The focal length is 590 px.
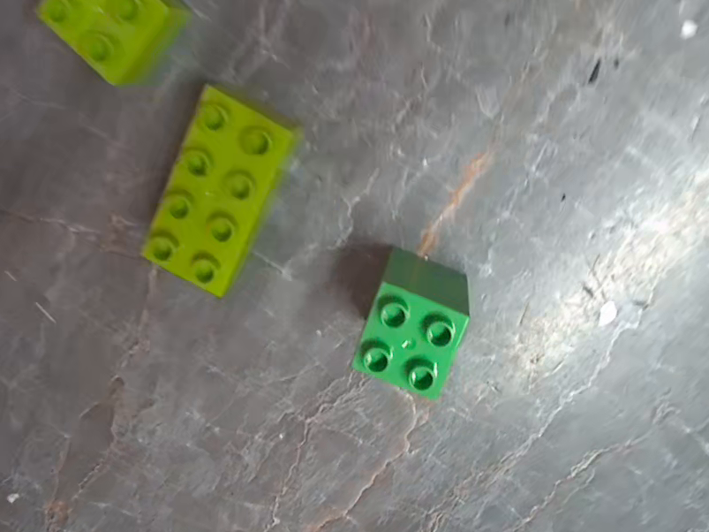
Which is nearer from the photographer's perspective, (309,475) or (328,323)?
(328,323)

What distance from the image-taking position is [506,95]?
0.207 metres

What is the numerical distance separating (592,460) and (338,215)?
0.472ft

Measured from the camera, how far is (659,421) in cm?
23.3

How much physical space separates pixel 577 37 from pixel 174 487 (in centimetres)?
24.0

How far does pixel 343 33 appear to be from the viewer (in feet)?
0.691

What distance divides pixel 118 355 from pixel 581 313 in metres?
0.189

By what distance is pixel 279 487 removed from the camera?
0.270m

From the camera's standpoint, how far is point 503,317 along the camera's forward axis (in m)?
0.231

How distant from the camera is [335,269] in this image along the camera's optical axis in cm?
23.7

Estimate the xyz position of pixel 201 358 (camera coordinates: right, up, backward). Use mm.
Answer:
(-60, -35, -257)

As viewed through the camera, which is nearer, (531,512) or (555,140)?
(555,140)

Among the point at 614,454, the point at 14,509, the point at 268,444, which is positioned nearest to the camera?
the point at 614,454

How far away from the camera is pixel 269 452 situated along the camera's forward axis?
10.45 inches

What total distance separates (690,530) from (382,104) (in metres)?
0.215

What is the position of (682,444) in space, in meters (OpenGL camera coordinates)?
(0.138, -0.070, -0.234)

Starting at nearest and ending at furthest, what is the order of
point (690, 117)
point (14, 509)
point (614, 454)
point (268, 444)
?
1. point (690, 117)
2. point (614, 454)
3. point (268, 444)
4. point (14, 509)

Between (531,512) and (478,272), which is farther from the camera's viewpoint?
(531,512)

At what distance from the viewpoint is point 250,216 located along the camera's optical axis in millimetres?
216

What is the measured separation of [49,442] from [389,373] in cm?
16.4

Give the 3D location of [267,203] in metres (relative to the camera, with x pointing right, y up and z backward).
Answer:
(-0.031, 0.022, -0.229)

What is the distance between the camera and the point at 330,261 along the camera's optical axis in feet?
0.775

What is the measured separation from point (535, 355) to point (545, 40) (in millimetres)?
114
